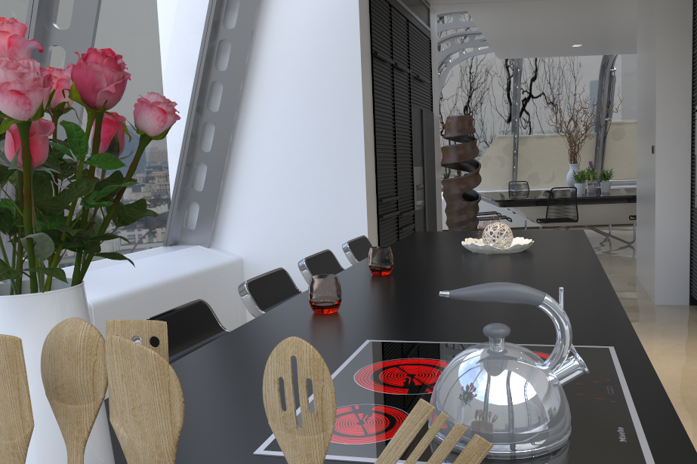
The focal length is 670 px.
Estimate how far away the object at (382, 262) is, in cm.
256.9
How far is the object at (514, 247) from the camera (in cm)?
315.1
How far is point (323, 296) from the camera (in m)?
1.887
